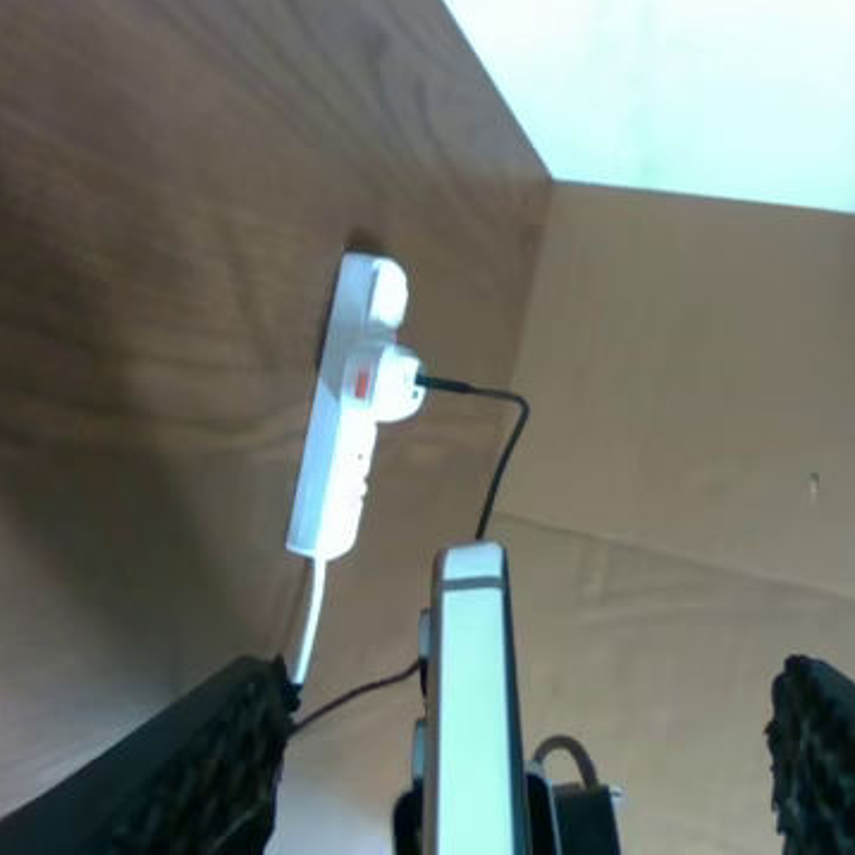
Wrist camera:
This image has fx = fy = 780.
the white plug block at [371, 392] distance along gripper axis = 0.378 metres
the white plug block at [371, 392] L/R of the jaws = left
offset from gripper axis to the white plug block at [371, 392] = 0.106 metres to the left and 0.125 metres down
